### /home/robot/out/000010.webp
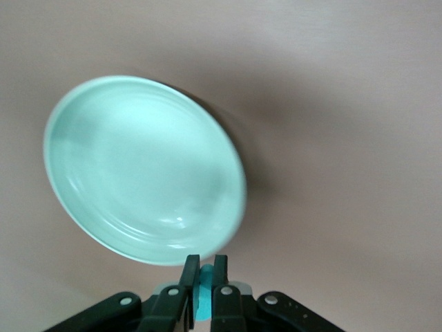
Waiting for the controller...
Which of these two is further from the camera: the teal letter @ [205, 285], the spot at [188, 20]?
the spot at [188, 20]
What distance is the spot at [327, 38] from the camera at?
around 20.0 cm
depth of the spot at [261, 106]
around 22.9 cm
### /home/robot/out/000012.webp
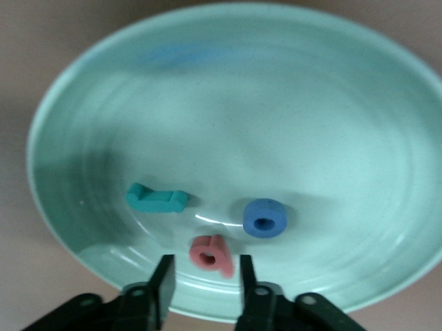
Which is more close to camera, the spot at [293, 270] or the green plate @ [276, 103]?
the green plate @ [276, 103]
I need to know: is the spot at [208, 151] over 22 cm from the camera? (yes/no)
no
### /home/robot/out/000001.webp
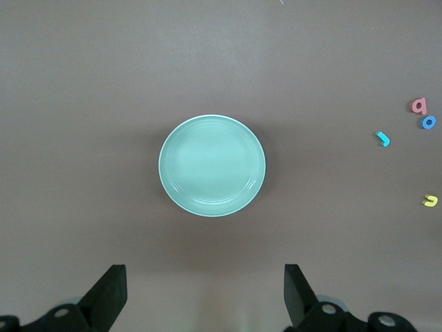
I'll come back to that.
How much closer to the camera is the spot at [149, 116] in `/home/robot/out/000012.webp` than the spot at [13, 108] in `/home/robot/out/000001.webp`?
35.8 cm
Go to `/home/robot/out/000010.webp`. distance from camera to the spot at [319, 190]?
around 25.1 cm
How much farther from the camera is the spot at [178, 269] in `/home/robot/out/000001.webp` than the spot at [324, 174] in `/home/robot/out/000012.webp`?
45.6 cm
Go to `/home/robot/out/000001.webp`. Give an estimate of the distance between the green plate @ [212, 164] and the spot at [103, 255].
around 30.9 cm
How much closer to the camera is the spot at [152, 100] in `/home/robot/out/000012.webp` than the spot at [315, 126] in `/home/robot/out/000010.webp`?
11.6 cm
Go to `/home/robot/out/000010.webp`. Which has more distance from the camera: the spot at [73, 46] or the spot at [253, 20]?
the spot at [73, 46]
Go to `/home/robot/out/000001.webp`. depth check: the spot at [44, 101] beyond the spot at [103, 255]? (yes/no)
no
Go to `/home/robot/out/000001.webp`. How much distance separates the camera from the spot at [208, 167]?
around 51.4 cm
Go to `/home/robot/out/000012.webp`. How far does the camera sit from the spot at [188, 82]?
around 10.6 cm
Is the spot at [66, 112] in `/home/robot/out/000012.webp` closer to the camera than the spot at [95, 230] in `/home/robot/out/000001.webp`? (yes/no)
yes
